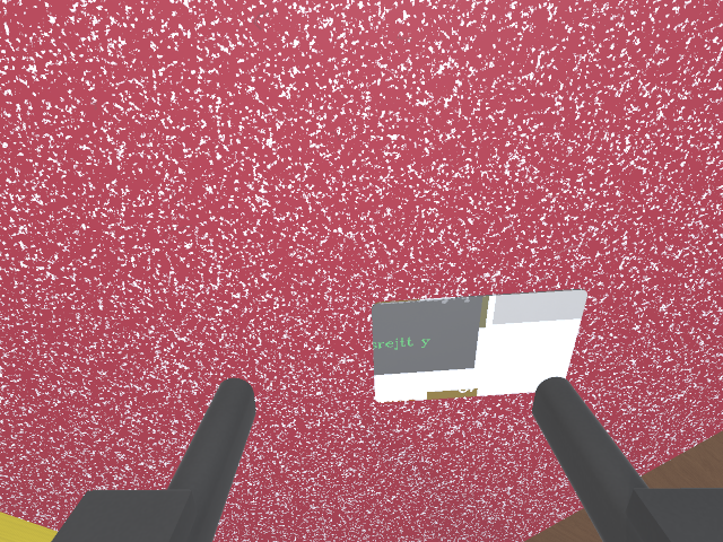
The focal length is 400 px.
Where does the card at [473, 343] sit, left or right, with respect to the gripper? right
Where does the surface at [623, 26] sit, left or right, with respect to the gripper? right
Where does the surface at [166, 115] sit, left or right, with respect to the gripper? left
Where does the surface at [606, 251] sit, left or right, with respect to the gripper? right
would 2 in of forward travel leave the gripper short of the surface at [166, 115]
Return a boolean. False
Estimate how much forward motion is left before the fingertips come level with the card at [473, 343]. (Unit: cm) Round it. 4
